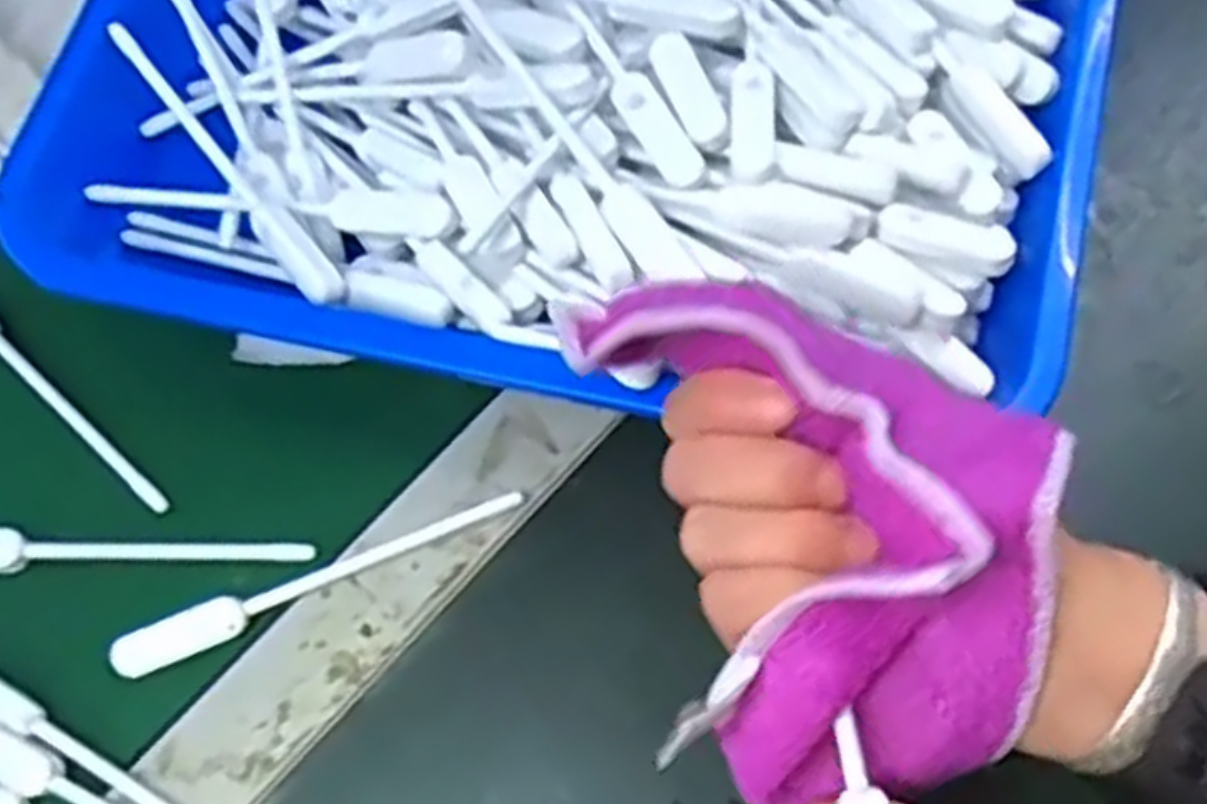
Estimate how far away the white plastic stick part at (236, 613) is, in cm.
41.0
